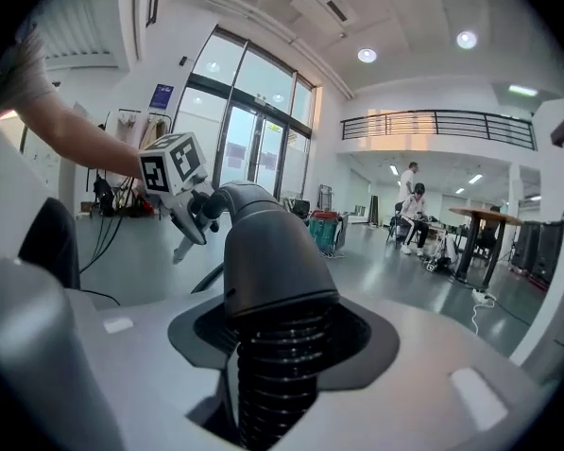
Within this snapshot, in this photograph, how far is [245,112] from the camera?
269.3cm

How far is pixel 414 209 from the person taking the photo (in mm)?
1818

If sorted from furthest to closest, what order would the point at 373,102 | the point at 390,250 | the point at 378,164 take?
1. the point at 378,164
2. the point at 373,102
3. the point at 390,250

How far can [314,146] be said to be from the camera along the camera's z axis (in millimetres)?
3983

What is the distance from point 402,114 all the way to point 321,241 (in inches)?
194.66

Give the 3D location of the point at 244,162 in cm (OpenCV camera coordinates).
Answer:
(-86.6, -143.3, 303.4)

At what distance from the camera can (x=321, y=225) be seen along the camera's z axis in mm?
1393

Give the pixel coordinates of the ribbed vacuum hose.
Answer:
(273,386)

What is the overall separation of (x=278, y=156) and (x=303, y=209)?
62.25 inches

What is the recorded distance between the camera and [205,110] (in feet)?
7.167

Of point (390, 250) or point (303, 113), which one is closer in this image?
point (390, 250)

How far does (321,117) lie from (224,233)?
451.9cm

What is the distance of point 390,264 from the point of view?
133.4cm

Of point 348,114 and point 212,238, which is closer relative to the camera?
point 212,238

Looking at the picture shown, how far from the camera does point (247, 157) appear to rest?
305.4cm

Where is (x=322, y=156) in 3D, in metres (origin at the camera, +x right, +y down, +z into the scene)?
(1.301, -2.196, 4.194)

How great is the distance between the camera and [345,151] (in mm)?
4325

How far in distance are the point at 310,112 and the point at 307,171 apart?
79.00 inches
